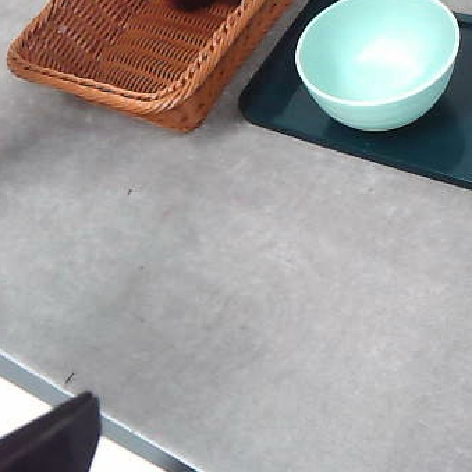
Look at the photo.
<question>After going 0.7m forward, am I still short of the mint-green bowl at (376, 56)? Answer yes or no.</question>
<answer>no</answer>
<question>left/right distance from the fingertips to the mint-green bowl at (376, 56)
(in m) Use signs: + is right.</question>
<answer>0.037</answer>
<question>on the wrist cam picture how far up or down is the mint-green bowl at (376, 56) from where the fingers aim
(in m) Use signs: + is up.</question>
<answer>0.042</answer>
